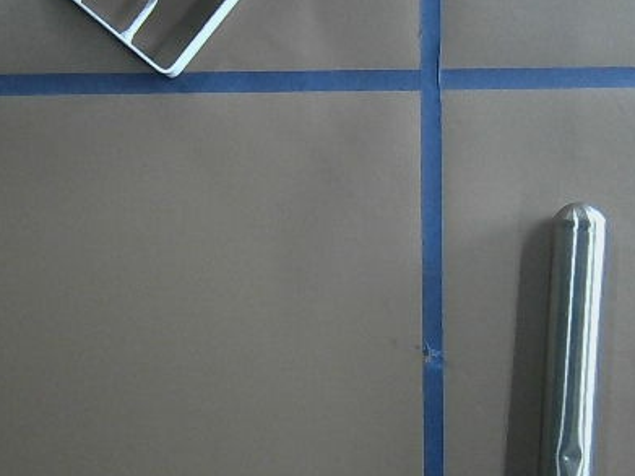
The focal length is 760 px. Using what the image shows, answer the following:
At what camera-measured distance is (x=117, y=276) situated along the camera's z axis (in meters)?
0.361

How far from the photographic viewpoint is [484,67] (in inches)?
14.17

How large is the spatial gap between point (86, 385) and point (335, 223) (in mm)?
142

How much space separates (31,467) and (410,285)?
0.202 m

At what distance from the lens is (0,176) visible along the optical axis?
358 millimetres

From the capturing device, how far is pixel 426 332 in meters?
0.366

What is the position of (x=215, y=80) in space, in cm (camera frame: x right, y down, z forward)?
(-4.8, -7.4, 35.8)

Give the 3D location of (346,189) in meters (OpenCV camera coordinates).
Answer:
(0.014, -0.023, 0.362)

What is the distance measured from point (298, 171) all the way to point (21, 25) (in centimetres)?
14.4

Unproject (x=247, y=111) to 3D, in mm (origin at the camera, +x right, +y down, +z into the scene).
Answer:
(-33, -60, 359)

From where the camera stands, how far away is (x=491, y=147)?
1.187 feet

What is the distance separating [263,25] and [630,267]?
212mm

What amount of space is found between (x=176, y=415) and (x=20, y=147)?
0.147m

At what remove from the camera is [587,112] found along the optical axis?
362 mm

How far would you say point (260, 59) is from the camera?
1.174 ft

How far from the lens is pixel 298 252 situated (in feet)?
1.190

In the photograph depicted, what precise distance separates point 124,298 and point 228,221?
0.062 meters

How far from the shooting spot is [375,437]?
1.206 feet
